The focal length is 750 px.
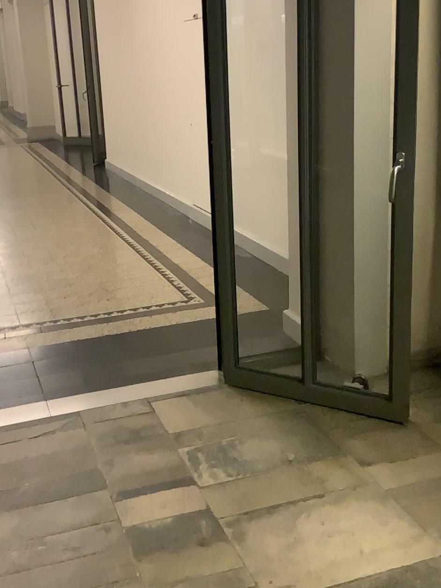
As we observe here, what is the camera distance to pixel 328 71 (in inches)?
120

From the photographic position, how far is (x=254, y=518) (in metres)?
2.49

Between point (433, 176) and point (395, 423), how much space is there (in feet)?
3.66

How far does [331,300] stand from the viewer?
341 cm

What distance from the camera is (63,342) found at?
402cm

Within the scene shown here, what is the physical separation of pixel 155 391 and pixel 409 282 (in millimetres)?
1229

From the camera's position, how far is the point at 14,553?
2.34 metres

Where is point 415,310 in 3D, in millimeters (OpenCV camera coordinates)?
(760, 63, 2978)

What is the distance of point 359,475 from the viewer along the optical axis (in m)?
2.71

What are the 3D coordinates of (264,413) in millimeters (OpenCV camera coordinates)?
(183, 494, 3184)

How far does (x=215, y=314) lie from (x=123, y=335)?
915 mm

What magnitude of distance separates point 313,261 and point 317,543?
4.39 feet

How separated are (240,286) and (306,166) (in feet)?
2.85

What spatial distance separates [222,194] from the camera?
3172 millimetres

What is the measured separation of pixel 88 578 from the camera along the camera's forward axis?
7.32ft

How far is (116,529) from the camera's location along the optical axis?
2.44 metres

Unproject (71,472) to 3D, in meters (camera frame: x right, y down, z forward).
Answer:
(-0.55, 0.65, 2.76)
